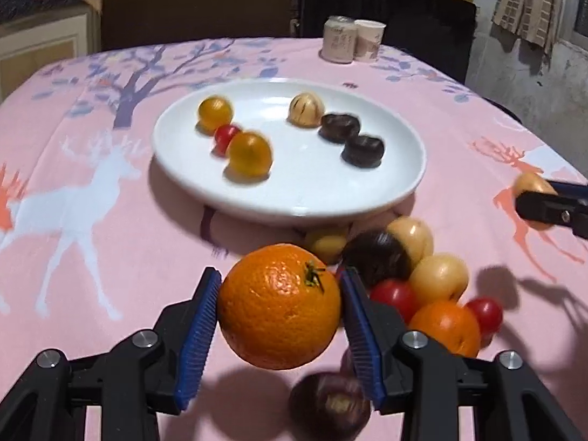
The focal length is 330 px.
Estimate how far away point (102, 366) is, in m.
0.069
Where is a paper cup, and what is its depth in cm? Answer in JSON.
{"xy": [369, 32], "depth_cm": 59.9}
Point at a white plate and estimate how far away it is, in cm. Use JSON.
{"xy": [309, 186], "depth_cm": 28.2}
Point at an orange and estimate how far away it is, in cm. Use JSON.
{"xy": [279, 298], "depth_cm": 10.0}
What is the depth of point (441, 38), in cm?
144.0
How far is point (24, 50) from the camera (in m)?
1.000
